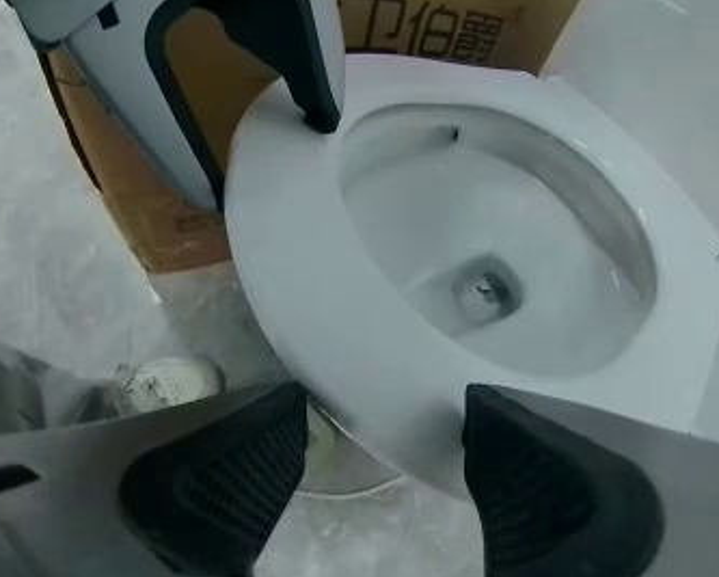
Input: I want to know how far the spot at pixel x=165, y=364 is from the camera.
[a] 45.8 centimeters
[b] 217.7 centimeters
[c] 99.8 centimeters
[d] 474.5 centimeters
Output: a
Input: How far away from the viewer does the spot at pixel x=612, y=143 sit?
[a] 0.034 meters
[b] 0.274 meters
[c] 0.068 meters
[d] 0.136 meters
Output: b
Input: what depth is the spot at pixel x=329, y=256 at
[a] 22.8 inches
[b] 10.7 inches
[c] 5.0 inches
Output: c
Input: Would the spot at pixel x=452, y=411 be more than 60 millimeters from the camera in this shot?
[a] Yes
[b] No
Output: a
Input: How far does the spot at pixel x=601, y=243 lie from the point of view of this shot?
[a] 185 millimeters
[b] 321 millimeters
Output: b
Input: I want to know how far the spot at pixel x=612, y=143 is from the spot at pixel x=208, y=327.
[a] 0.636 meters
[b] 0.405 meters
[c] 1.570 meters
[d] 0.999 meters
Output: a
